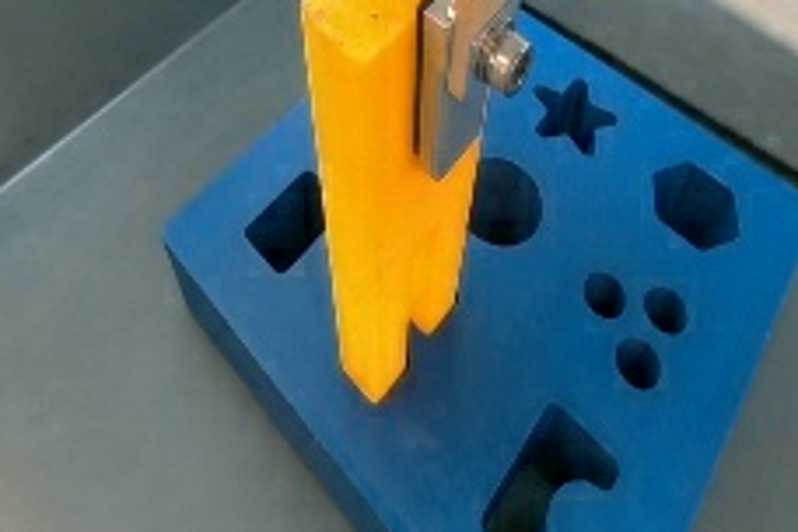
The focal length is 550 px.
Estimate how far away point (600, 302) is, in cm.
25.5
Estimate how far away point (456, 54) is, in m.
0.117
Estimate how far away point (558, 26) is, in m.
0.400
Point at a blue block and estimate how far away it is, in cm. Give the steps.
Location: (537, 477)
Edge pixels: (330, 487), (753, 166)
Span in pixels = √((753 − 330)² + (487 − 166)²) = 531 px
Real span ≈ 24.2 cm
Depth = focal length × real span ÷ span in pixels = 550 × 24.2 ÷ 531 = 25.1 cm
